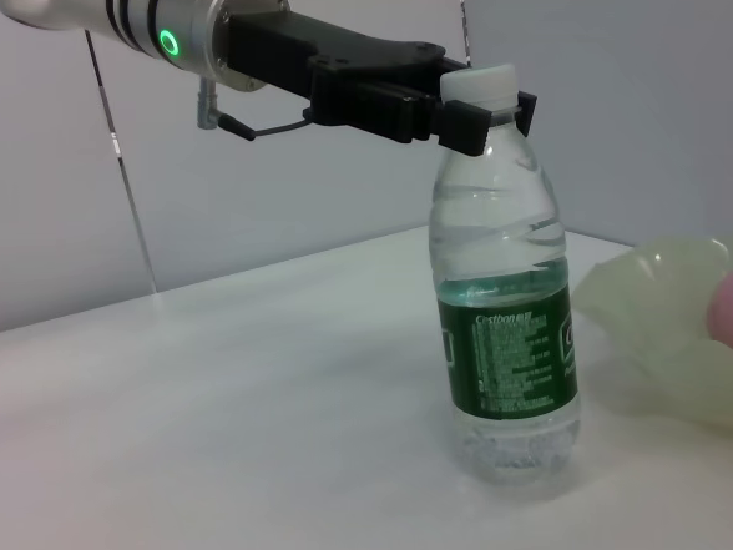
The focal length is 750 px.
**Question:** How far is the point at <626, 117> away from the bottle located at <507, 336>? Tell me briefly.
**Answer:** It's about 40.0 cm.

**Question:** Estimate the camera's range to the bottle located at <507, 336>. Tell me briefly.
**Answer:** Roughly 32.9 cm from the viewpoint.

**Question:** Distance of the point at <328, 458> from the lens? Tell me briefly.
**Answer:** Roughly 41.5 cm.

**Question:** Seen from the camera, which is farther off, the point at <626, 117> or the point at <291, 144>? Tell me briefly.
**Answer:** The point at <291, 144>, by depth.

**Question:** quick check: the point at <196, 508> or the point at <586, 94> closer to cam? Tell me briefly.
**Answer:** The closer one is the point at <196, 508>.

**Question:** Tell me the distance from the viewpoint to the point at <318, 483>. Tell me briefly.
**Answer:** It's roughly 39.3 cm from the lens.

